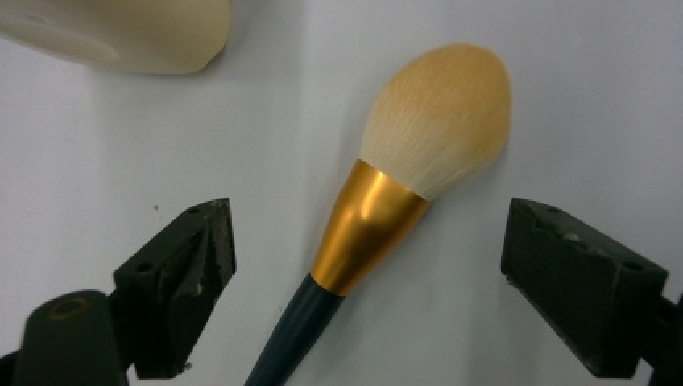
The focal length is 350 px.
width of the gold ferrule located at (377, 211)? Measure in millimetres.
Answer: Best guess: 23 millimetres.
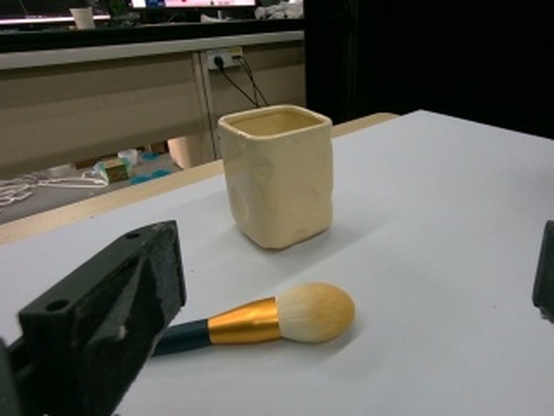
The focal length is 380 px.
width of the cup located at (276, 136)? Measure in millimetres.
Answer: Best guess: 89 millimetres.
